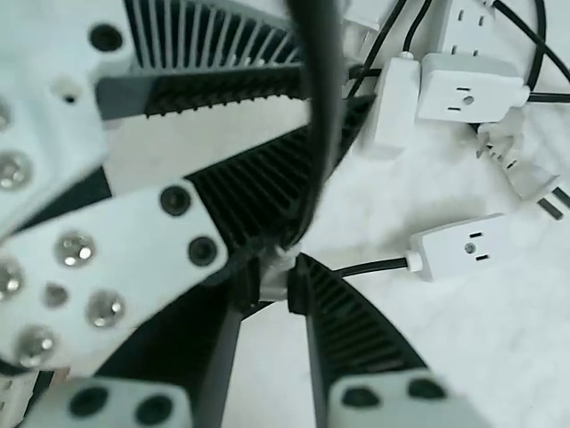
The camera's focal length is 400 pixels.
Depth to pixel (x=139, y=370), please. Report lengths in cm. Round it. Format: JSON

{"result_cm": 8}

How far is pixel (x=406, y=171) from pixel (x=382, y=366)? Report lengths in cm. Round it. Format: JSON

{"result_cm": 18}

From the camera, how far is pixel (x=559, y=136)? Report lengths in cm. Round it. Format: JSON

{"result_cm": 24}

